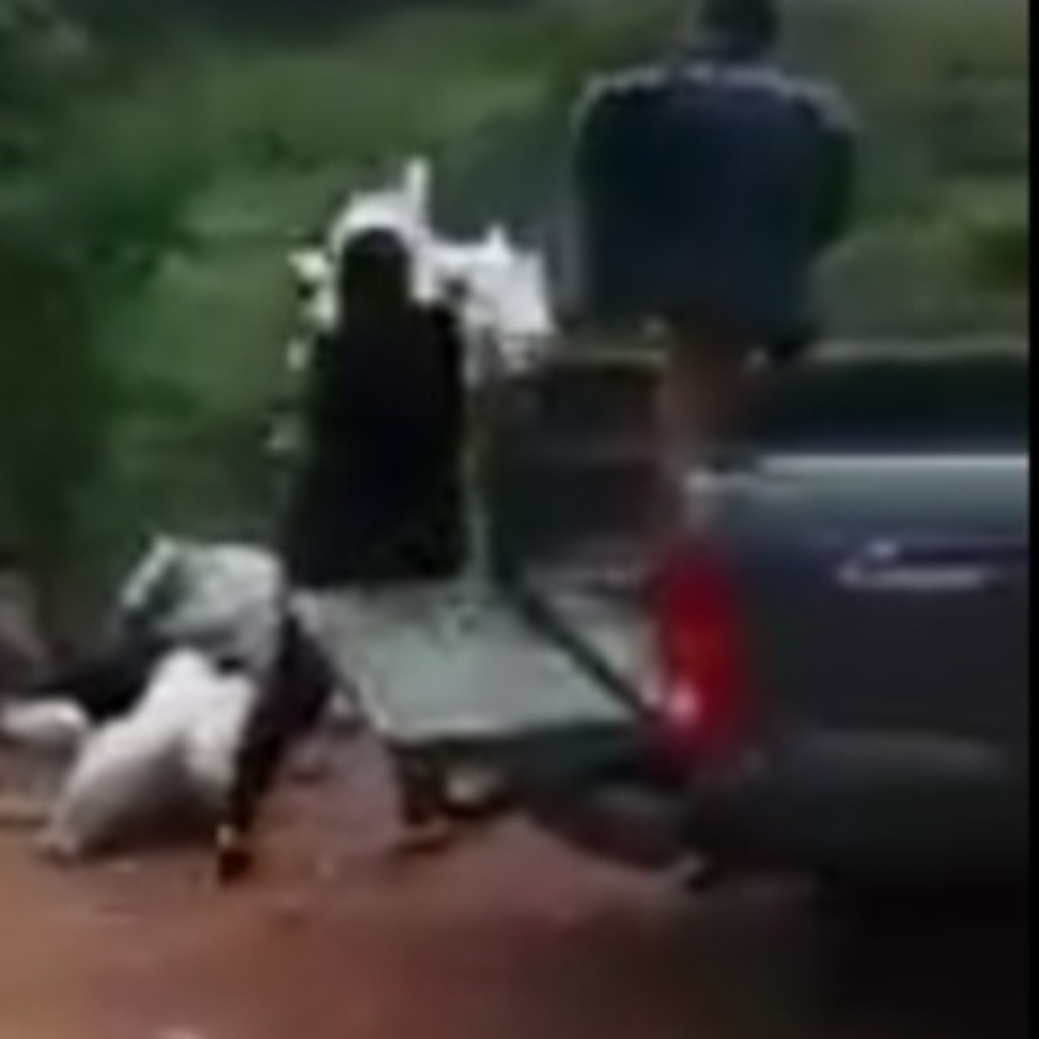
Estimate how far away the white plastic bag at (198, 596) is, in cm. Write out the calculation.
Opposite edges: (117, 594), (279, 615)
True span: about 35.6 cm
Span in pixels = sqrt((279 - 117)^2 + (615 - 594)^2) = 163 px
Focal length: about 6120 px
Distance from the camera = focal length * true span / span in pixels = 6120 * 35.6 / 163 = 1336.6 cm
